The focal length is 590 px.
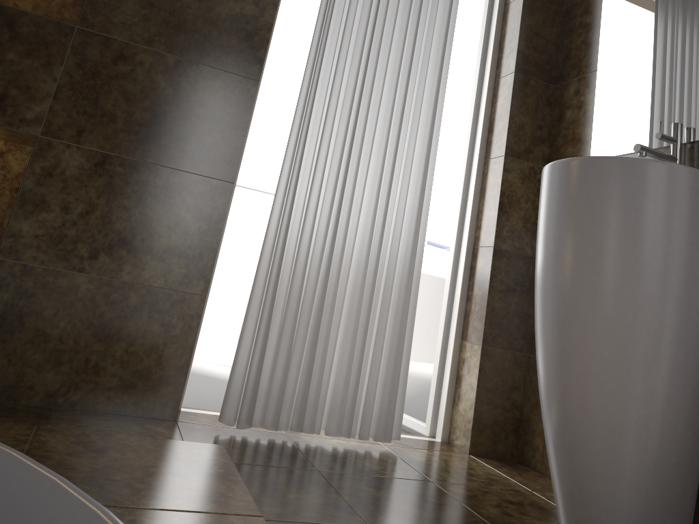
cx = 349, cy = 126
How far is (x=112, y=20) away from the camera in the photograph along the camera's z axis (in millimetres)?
1868

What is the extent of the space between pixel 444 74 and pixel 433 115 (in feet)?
0.63

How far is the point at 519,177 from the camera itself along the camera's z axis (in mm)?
2317

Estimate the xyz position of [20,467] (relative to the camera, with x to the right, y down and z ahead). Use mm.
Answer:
(-348, 361, 623)

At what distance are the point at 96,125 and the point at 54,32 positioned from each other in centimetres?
31

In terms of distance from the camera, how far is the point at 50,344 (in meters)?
1.64

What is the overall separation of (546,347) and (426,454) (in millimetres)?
677

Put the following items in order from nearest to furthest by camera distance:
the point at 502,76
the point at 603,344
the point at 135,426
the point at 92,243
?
the point at 603,344 → the point at 135,426 → the point at 92,243 → the point at 502,76

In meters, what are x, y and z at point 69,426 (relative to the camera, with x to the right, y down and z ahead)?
(-0.70, 0.75, 1.47)

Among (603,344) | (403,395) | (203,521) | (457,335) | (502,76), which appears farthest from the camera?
(502,76)

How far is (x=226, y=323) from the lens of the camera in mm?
4168

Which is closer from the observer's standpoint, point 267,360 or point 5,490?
point 5,490

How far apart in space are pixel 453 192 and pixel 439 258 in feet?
0.93

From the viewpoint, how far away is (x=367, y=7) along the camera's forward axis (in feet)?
7.06

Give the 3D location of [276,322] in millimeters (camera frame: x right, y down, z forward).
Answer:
(-226, 605, 1821)

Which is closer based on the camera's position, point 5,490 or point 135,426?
point 5,490

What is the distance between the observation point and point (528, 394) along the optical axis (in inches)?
83.4

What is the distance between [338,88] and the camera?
6.71 ft

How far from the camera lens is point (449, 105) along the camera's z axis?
2.72m

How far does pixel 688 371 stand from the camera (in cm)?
137

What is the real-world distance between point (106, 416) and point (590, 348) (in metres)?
1.29

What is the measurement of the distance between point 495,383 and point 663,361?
2.83 feet

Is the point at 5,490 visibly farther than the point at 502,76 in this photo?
No
